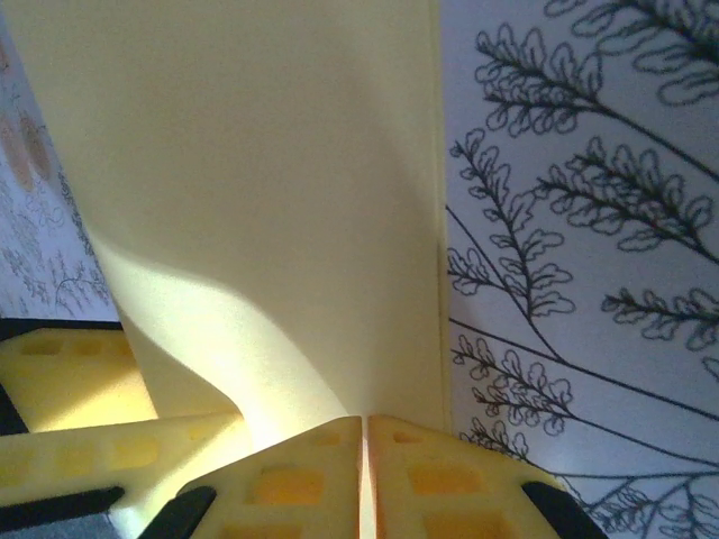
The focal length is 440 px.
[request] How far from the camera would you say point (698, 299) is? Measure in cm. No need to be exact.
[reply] The camera sees point (698, 299) at a depth of 5 cm.
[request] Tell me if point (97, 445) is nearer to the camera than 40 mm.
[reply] No
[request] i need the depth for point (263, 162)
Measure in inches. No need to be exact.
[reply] Point (263, 162) appears at a camera distance of 3 in.
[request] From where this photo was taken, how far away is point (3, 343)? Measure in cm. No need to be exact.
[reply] In camera coordinates, point (3, 343) has a depth of 12 cm.
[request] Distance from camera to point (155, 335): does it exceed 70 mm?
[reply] Yes
